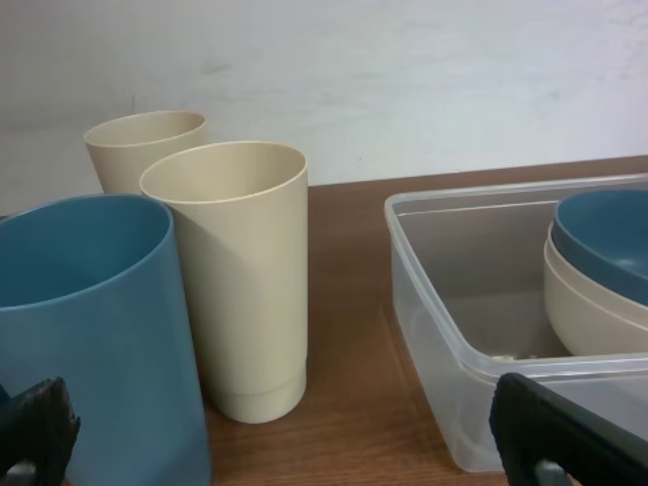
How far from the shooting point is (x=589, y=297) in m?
0.289

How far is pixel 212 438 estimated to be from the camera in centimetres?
28.0

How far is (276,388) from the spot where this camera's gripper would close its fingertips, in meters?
0.197

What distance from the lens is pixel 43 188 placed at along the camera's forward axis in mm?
590

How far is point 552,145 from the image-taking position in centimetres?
67.3

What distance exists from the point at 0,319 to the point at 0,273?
2.89 inches

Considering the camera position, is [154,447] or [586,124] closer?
[154,447]

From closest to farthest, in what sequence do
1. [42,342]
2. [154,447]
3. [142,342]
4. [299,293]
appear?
[42,342] → [142,342] → [154,447] → [299,293]

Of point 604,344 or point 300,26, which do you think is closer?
point 604,344

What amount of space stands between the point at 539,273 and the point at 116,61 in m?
0.535

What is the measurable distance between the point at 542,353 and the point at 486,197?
0.125 m

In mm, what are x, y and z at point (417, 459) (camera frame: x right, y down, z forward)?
(56, 130, 267)

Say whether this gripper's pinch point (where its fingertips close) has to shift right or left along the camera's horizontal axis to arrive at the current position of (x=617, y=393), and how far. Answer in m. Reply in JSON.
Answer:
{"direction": "right", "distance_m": 0.150}

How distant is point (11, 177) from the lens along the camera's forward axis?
0.575 metres

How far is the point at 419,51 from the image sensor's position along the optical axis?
58.4 cm

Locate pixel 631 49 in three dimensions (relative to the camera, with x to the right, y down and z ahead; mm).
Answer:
(412, -261, 622)

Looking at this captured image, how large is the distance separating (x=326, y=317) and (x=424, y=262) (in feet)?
0.317

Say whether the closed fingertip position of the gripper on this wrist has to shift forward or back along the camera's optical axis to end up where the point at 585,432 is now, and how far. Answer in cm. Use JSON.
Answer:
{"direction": "back", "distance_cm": 2.4}

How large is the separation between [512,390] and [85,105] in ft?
2.020

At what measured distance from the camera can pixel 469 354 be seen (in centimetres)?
21.6

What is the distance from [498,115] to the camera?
0.640 meters

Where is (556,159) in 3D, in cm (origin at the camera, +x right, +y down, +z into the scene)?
(34.7, -12.5, 68.5)

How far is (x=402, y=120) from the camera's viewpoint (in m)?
0.624

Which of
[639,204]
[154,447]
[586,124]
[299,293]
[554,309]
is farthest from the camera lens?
[586,124]

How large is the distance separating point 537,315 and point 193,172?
30.0 cm

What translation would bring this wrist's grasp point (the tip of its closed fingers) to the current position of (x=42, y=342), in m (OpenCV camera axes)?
(-0.096, 0.003, 0.060)

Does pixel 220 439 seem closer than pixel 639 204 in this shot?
Yes
